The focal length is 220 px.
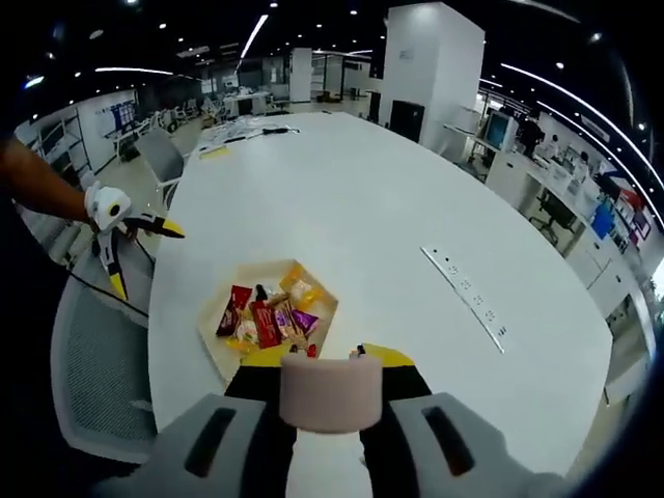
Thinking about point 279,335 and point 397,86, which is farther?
point 397,86

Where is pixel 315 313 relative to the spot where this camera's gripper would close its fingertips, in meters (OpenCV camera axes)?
(-0.032, 0.041, 0.202)

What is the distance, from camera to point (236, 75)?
412.4 cm

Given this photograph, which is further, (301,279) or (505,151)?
(505,151)

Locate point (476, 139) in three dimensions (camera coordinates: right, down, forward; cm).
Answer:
(157.1, -119.8, 171.4)

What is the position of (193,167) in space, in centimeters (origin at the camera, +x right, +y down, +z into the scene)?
(-58.3, -36.3, 76.1)

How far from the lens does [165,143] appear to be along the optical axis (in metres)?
1.187

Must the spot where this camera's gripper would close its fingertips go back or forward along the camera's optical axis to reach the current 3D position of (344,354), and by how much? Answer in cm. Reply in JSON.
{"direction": "forward", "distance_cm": 16.5}

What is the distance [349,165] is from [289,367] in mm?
778

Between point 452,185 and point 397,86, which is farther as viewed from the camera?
point 397,86

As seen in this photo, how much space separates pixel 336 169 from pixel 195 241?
50.4 cm

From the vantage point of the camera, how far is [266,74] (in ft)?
14.371

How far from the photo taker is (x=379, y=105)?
2877 millimetres

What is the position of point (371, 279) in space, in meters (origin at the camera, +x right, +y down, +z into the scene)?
(0.078, 0.051, 0.392)

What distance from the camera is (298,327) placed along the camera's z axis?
0.949 ft

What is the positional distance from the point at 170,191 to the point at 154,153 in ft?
1.073

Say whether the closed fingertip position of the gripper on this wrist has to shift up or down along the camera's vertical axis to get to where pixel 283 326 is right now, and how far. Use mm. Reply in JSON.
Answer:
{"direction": "down", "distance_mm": 46}

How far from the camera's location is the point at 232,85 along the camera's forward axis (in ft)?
14.134

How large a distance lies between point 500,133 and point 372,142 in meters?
1.688

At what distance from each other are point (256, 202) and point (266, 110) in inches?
219.81

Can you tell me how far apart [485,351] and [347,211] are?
1.448ft

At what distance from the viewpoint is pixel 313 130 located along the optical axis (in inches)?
43.99

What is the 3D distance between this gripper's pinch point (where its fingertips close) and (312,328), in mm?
190

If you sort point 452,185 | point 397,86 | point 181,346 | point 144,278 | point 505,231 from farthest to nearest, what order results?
point 397,86
point 452,185
point 505,231
point 144,278
point 181,346

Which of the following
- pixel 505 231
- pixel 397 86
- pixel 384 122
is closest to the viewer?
pixel 505 231

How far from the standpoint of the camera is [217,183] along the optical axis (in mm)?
641

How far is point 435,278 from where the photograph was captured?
1.304 ft
